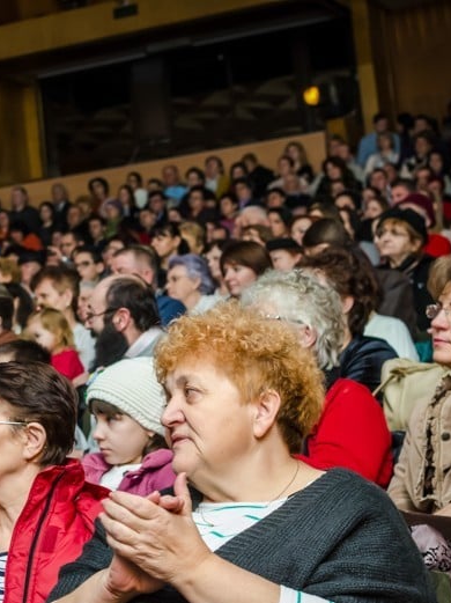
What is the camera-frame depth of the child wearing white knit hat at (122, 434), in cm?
292.0
